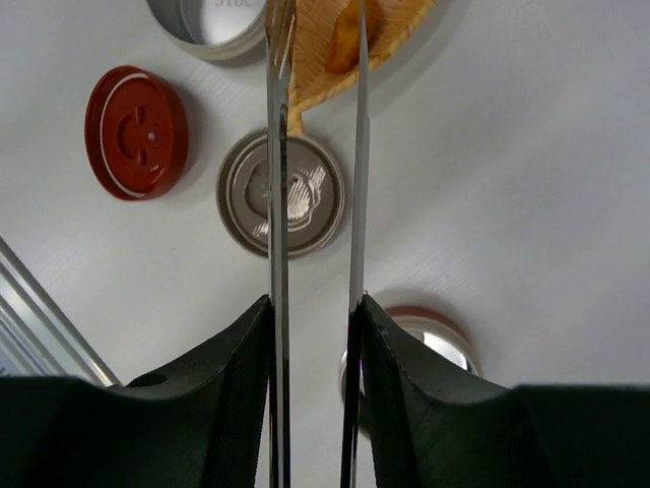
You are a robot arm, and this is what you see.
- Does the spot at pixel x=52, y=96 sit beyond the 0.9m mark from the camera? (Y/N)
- N.
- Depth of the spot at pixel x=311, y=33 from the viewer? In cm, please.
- 31.0cm.
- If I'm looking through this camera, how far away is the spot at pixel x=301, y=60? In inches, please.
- 12.0in.
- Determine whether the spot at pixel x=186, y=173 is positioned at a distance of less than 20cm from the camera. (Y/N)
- N.
